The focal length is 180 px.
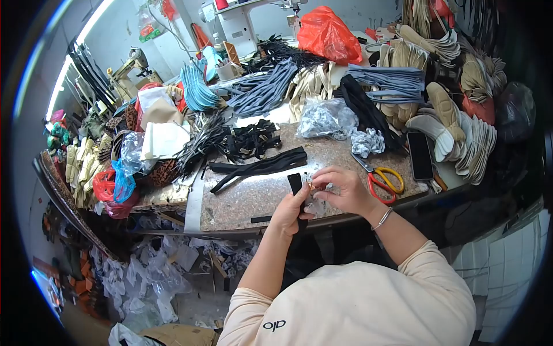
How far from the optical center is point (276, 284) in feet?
1.050

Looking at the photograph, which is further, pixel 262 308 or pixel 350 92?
pixel 350 92

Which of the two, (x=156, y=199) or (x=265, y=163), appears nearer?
(x=265, y=163)

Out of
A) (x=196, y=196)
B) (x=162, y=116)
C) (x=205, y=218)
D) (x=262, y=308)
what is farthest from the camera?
(x=162, y=116)

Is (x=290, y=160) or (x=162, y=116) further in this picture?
(x=162, y=116)

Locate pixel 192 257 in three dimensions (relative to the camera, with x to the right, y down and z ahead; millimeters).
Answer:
(-706, 683, 1105)

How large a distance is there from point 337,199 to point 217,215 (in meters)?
0.349

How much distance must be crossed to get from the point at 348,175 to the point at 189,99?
749 millimetres

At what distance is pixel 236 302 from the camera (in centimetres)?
27.6

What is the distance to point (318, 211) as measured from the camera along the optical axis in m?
0.346

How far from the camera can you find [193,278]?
3.513 feet

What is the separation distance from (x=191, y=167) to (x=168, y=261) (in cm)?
110.4

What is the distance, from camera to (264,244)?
34.1cm

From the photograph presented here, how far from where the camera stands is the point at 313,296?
0.726 ft

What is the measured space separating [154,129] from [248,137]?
16.86 inches

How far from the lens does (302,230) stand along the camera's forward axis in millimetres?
561

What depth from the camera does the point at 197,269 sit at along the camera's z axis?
1055 mm

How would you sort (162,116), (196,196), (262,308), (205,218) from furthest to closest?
(162,116)
(196,196)
(205,218)
(262,308)

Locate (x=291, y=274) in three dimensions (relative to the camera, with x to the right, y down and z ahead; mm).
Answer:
(18, 289, 422)

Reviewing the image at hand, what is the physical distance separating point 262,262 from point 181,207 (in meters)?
0.432

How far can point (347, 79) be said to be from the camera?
0.544 m

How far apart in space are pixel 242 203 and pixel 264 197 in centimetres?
6.7

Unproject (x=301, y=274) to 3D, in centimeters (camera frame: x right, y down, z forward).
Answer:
(4.4, 28.2, 40.8)
